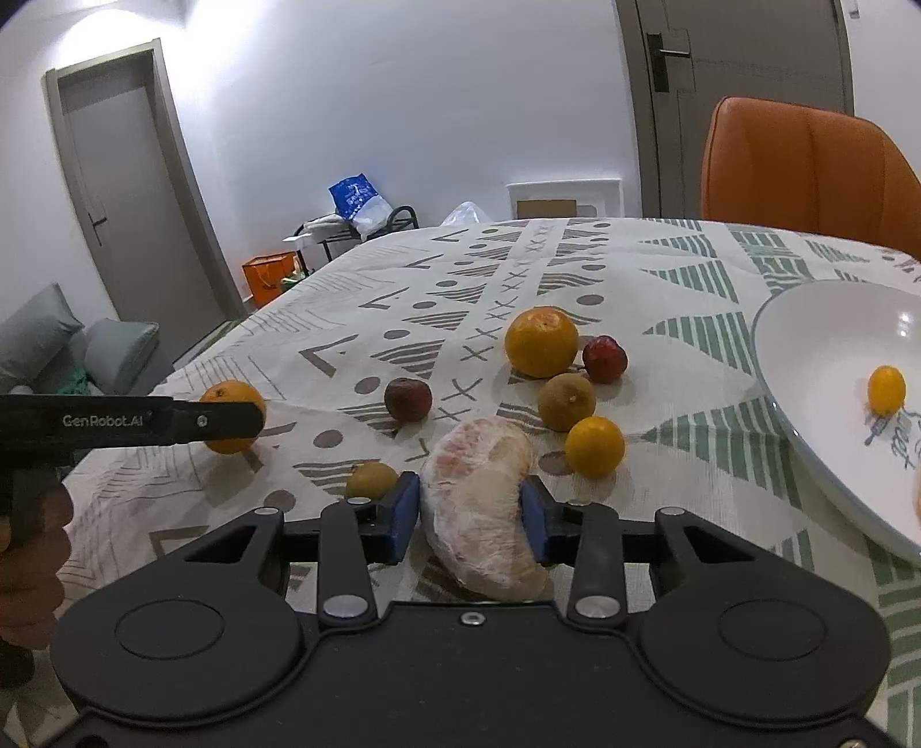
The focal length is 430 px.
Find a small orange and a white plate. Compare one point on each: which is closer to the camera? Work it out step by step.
Small orange: pixel (541, 339), depth ~ 22.2 cm
White plate: pixel (820, 336), depth ~ 18.4 cm
Depths: 18.4 < 22.2
Closer: white plate
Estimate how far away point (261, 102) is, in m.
1.750
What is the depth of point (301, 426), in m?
0.243
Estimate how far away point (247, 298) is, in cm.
258.3
